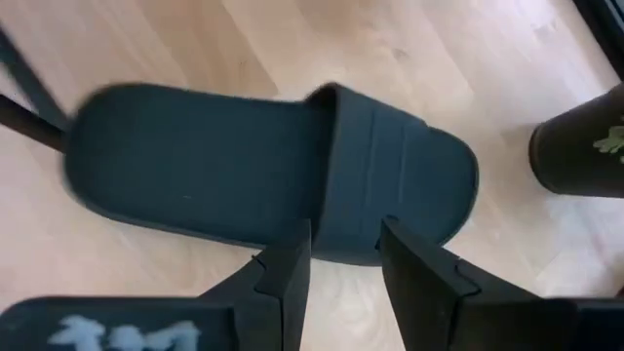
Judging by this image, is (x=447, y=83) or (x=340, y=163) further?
(x=447, y=83)

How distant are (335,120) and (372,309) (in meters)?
0.127

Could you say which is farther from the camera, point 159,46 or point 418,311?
point 159,46

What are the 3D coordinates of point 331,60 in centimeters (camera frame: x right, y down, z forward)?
(1.3, -8.3, 22.3)

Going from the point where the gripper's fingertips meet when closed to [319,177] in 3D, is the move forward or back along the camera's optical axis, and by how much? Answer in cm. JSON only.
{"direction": "forward", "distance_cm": 7.7}

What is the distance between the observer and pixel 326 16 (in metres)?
0.227

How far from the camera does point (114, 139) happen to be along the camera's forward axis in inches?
6.43

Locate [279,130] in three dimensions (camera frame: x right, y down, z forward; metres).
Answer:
(-0.020, -0.028, 0.186)

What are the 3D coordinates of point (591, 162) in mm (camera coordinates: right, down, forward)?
(183, -10, 206)

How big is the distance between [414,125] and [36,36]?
0.721 ft

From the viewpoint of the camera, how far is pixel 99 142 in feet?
0.530

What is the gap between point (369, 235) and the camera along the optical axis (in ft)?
0.564

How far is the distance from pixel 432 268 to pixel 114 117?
171 mm

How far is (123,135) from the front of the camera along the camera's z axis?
0.540 ft

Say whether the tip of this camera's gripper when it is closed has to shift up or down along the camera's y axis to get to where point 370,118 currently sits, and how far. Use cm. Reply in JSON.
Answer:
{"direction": "up", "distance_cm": 5.0}

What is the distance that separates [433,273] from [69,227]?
185mm

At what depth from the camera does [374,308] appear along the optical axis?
0.679ft

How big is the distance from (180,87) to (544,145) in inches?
10.63

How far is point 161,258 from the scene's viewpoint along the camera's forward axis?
0.177m

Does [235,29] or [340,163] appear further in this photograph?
[235,29]

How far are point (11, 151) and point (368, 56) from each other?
0.223 metres

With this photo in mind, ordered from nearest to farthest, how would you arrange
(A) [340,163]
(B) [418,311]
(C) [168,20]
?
1. (B) [418,311]
2. (A) [340,163]
3. (C) [168,20]

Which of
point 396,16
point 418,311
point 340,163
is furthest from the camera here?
point 396,16

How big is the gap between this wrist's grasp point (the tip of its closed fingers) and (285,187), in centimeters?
7.9

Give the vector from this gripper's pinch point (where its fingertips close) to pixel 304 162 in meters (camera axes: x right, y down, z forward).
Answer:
(-0.016, -0.028, 0.077)

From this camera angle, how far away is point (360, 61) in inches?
9.04

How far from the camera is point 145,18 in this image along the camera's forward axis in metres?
0.192
